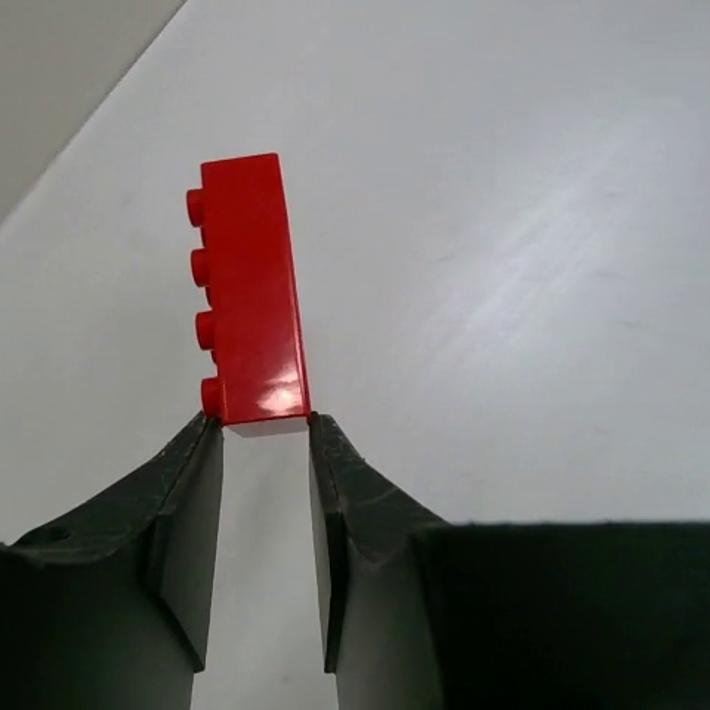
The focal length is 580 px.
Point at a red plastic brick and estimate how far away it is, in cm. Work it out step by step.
Pixel: (250, 329)
Edge pixels: (207, 294), (294, 284)
Apparent size = sqrt((294 - 207)^2 + (294 - 284)^2) = 88 px
True size ≈ 2.0 cm
Depth = focal length * true size / apparent size = 580 * 2.0 / 88 = 13.2 cm
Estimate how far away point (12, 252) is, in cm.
28.8
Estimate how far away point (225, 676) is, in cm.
22.5
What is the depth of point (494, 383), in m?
0.219
